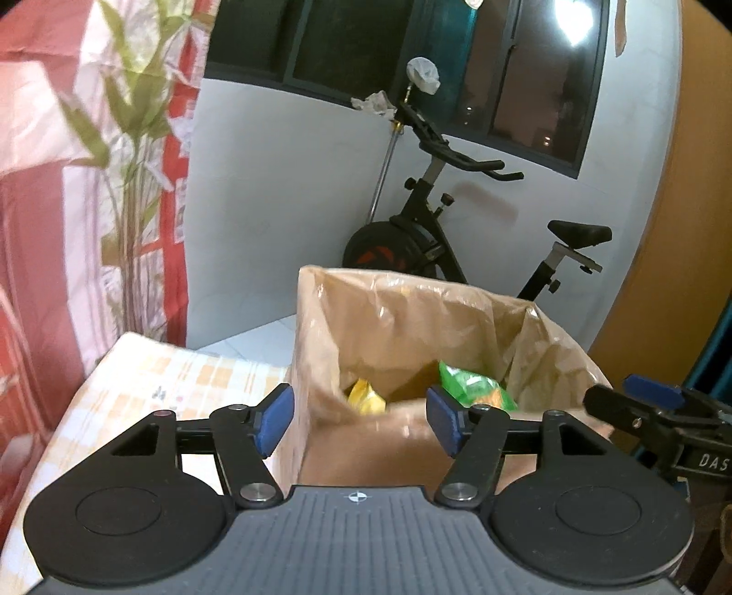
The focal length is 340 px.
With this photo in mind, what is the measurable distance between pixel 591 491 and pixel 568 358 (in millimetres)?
328

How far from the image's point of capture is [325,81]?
49.38 inches

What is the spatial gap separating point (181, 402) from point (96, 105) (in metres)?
0.425

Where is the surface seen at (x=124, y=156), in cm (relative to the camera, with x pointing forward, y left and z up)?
(40.0, 36.2, 23.7)

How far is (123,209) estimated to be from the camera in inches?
17.53

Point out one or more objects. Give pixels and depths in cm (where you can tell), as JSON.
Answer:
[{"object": "green snack packet", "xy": [476, 385], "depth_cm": 36.8}, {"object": "cardboard box", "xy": [412, 321], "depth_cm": 38.9}, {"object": "wooden panel", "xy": [677, 229]}, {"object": "black exercise bike", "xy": [435, 220], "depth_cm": 129.7}, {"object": "yellow checked cloth", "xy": [151, 385], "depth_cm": 42.0}, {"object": "yellow snack packet", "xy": [364, 398]}]

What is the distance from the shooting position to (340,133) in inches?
52.01

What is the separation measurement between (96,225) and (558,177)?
150.1 centimetres

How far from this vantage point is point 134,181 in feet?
1.481

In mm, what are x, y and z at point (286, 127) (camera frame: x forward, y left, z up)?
(1100, 258, 659)

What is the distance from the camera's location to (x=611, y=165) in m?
0.991

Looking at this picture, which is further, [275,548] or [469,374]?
[469,374]

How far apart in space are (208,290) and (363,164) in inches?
35.49

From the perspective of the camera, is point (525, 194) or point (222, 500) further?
point (525, 194)

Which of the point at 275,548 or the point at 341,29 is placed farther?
the point at 341,29

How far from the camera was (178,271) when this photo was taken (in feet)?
2.293

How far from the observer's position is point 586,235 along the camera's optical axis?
2.983 feet

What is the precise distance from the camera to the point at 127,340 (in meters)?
0.486
